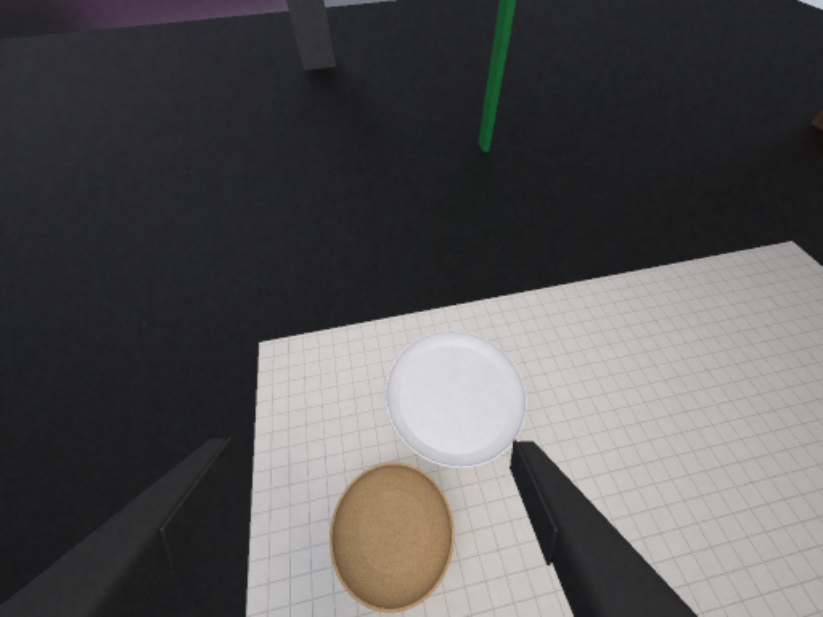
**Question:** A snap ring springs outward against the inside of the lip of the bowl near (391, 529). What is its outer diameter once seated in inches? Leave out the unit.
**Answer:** 5

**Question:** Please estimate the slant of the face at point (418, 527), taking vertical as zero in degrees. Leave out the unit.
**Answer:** 90

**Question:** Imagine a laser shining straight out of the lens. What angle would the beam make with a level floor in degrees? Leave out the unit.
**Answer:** 56

